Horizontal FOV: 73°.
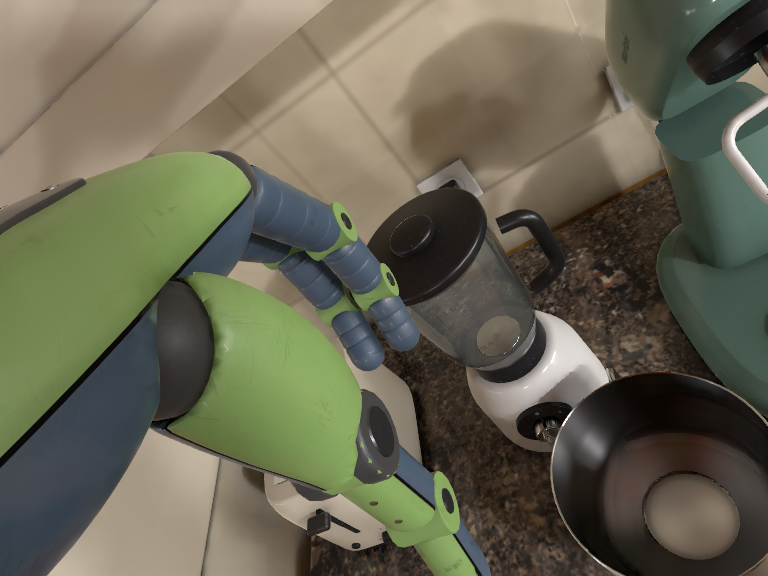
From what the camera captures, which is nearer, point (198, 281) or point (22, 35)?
point (198, 281)

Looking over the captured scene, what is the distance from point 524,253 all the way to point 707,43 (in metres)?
0.564

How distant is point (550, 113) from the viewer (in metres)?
0.785

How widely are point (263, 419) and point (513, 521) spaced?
2.236 ft

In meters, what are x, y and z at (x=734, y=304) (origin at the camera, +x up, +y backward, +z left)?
(-0.020, -0.636, -0.431)

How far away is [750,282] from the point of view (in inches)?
25.20

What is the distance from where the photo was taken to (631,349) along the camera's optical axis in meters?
0.718

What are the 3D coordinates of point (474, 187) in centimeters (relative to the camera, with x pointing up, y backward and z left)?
(16.6, -85.5, -15.0)

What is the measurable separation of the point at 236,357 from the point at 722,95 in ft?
2.272

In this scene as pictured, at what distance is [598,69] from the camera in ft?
2.440

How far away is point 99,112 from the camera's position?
40.0 centimetres

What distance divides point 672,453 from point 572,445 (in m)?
0.123

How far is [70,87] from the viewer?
0.386 meters

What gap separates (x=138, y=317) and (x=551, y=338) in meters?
0.608

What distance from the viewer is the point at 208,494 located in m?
0.779

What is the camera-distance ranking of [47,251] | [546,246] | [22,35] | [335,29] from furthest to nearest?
[335,29], [546,246], [22,35], [47,251]

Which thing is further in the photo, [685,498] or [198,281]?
[685,498]

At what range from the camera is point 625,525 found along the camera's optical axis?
1.887 feet

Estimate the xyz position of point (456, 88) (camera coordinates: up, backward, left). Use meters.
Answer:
(0.288, -0.747, -0.105)

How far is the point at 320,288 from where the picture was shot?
20.0 cm

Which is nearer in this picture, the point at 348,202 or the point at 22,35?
the point at 22,35

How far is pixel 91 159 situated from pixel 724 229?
683 mm

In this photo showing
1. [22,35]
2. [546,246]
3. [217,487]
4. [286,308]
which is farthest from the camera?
[217,487]
